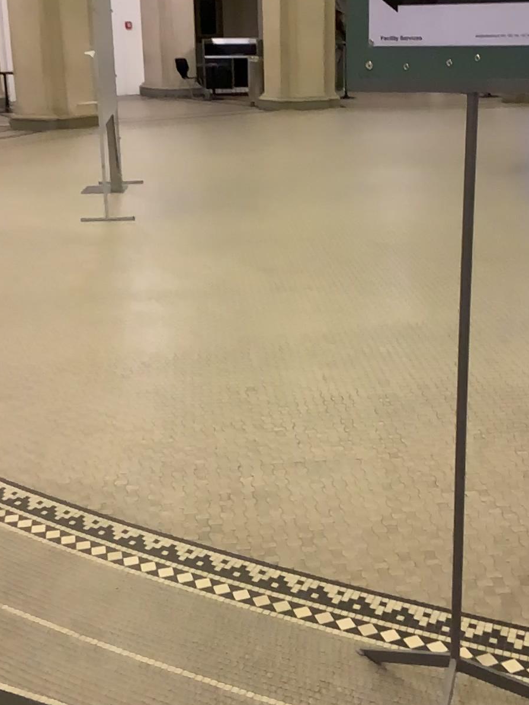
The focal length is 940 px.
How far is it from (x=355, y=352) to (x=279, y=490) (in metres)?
1.33

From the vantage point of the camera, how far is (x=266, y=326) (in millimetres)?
4793

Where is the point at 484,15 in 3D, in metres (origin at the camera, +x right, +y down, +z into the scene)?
(0.40, -0.61, 1.67)

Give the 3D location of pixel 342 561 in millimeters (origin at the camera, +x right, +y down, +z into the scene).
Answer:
(230, 615, 2840)

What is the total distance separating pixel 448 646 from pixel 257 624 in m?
0.51

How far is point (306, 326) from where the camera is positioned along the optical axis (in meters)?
4.78

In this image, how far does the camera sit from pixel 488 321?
484cm

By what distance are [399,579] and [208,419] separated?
1273mm

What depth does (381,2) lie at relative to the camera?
1726 millimetres

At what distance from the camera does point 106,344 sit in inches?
182

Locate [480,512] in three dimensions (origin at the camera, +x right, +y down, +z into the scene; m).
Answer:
(0.69, 0.51, 3.06)

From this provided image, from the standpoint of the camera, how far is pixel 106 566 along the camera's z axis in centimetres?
285

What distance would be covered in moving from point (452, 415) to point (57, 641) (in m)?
1.17

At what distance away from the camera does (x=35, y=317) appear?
502cm

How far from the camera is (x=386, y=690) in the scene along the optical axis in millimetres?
2296

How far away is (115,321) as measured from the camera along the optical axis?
4.93 meters
